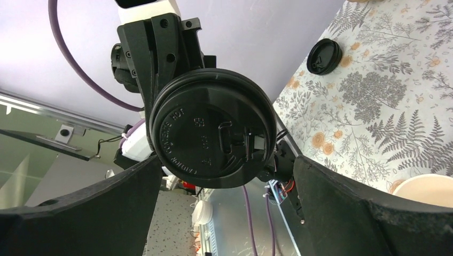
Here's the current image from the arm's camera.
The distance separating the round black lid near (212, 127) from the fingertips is 0.9 inches.
